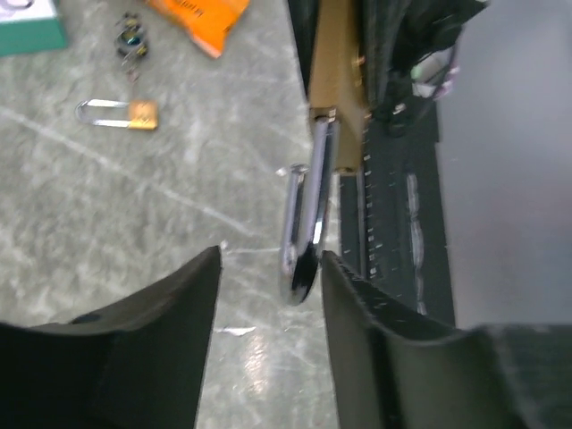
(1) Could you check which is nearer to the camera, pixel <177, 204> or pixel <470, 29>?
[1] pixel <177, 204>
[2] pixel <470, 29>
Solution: 1
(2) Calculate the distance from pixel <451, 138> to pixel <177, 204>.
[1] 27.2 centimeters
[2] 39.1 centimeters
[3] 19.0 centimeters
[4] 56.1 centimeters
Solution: 2
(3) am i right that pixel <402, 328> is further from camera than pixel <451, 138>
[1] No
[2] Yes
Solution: 1
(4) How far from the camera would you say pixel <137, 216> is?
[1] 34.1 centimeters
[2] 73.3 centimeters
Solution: 1
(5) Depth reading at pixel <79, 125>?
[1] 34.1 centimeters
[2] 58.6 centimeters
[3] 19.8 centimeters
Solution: 1
